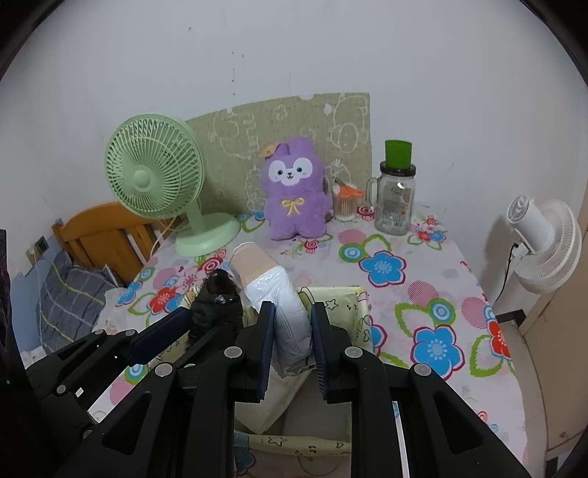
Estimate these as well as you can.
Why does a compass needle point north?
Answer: It lines up with Earth's magnetic field.
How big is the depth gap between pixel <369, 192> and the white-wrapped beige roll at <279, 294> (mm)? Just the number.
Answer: 380
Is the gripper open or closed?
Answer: Closed around an object
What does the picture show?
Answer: A black robotic gripper is working over an open box on a flowery tabletop, with a fan, a plush toy and a jar behind it.
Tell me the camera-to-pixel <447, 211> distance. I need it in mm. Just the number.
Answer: 521
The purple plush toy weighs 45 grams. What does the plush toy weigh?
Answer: The plush toy weighs 45 grams.
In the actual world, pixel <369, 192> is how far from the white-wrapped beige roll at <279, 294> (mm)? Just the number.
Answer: 456
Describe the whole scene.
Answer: A black robotic gripper reaches over a table covered with a colourful floral cloth, holding a beige and white item above an open patterned box. A green fan, a purple plush toy and a glass jar with a green lid stand toward the back of the table. A white fan is mounted on the wall to the right, and a wooden chair is on the left.
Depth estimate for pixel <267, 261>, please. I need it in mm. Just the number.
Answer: 142
